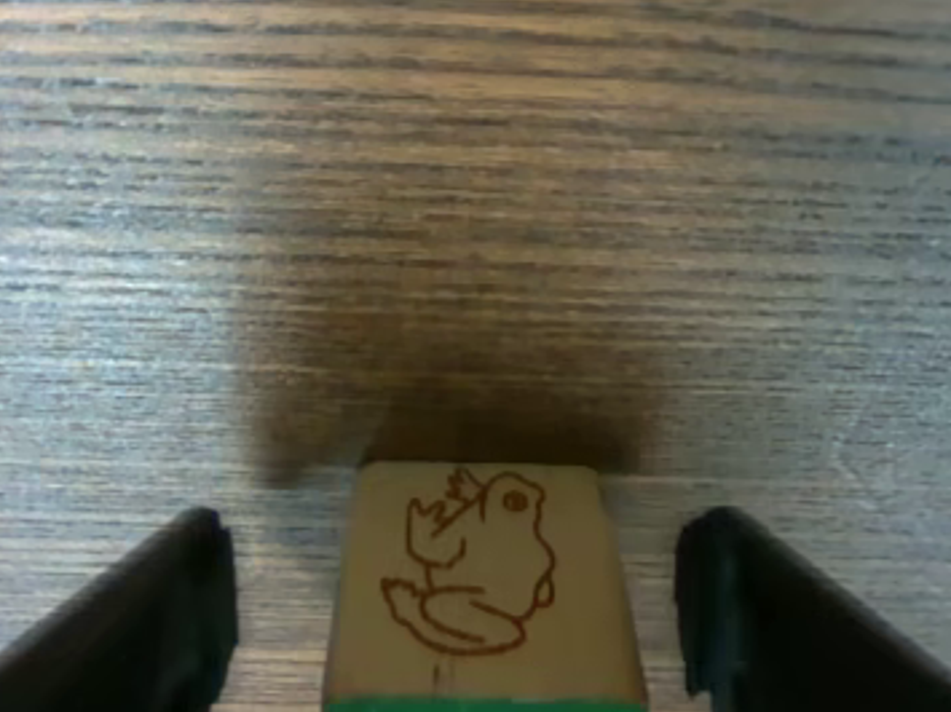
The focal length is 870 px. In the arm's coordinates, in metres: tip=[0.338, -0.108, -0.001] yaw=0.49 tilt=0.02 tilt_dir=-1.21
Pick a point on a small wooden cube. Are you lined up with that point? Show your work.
Small wooden cube: at (483, 633)
Spot straight below the gripper: (462, 553)
Error right in the picture ~ 0.002 m
Error up in the picture ~ 0.004 m
Picture right, in the arm's axes = (cos(yaw), sin(yaw)) = (cos(0.49), sin(0.49)) = (0.882, 0.471)
Picture up, in the arm's axes = (-sin(yaw), cos(yaw)) = (-0.471, 0.882)
Move = error right * picture right + error up * picture up = 0.002 * (0.882, 0.471) + 0.004 * (-0.471, 0.882) = (0.000, 0.004) m
New position = tip + move = (0.338, -0.108) + (0.000, 0.004) = (0.338, -0.104) m
Length of the move = sqrt(0.000**2 + 0.004**2) = 0.004 m
Lined up (within 0.02 m)? 0.004 < 0.02, so yes
